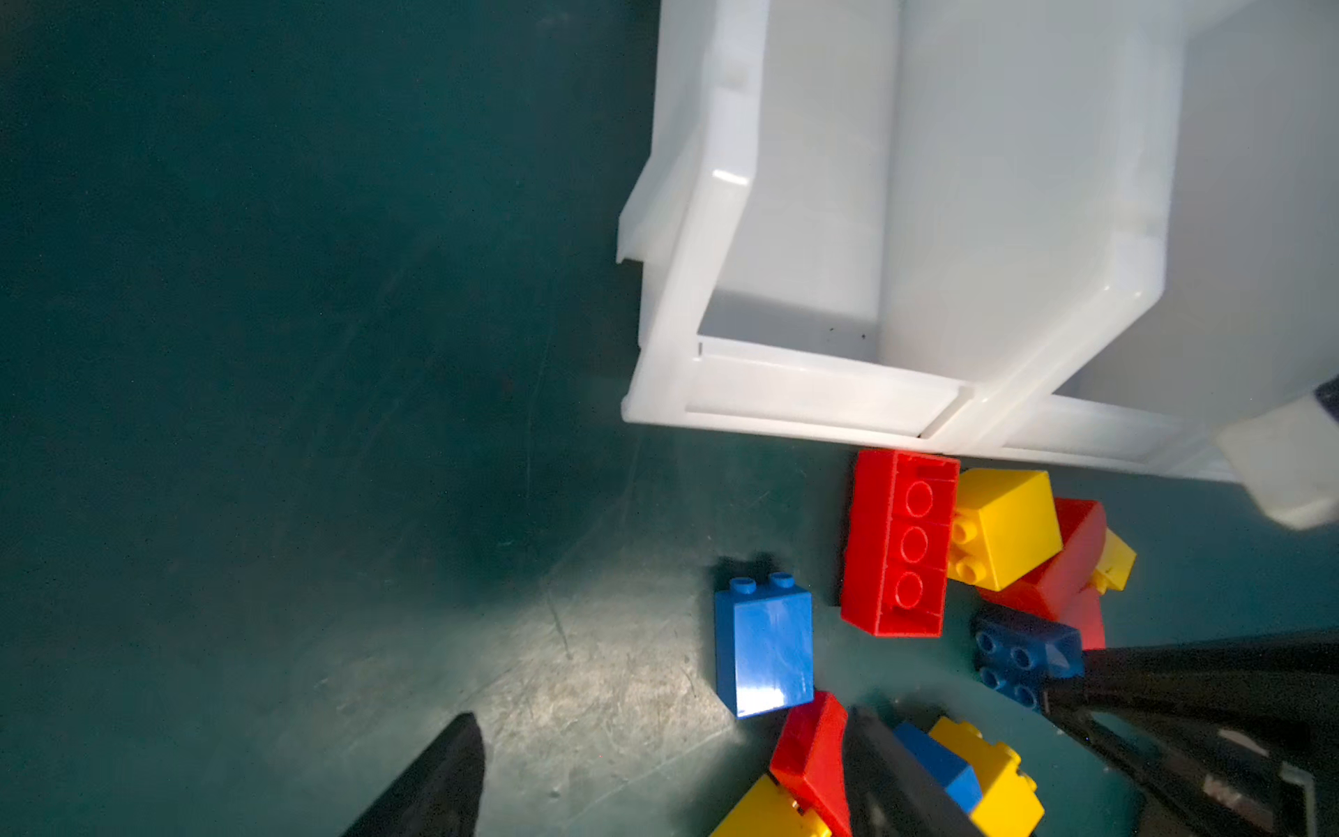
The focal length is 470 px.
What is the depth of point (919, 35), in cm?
17.2
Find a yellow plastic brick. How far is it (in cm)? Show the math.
Position in the image: (1118, 556)
Edge pixels: (1104, 592), (1122, 540)
Apparent span = sqrt((1122 - 1104)**2 + (592 - 540)**2) = 55 px
Physical span ~ 2.4 cm
Distance = focal length * physical span / apparent span = 470 * 2.4 / 55 = 20.5 cm
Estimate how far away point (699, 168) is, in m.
0.089
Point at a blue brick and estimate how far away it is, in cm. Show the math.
Position in the image: (764, 617)
Edge pixels: (716, 646), (812, 644)
Apparent span = sqrt((812 - 716)**2 + (646 - 644)**2) = 96 px
Physical span ~ 3.5 cm
Distance = focal length * physical span / apparent span = 470 * 3.5 / 96 = 17.1 cm
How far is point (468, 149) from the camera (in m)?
0.141
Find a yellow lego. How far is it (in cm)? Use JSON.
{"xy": [1006, 527], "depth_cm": 18.2}
